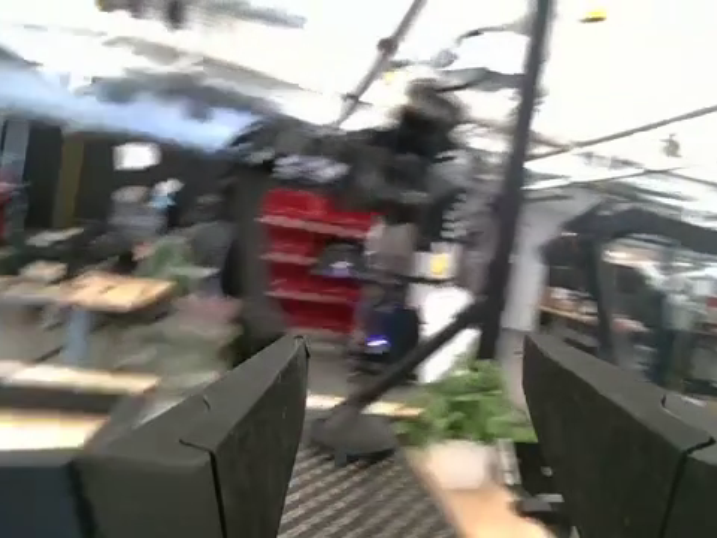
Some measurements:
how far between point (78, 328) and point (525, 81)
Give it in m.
2.052 m or so.
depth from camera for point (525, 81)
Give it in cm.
Close to 74.5 cm.
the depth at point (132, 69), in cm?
Roughly 435.3 cm.
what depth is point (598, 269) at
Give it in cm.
About 82.8 cm.
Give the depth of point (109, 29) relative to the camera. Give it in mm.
It's roughly 4011 mm from the lens.
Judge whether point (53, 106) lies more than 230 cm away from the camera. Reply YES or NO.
YES
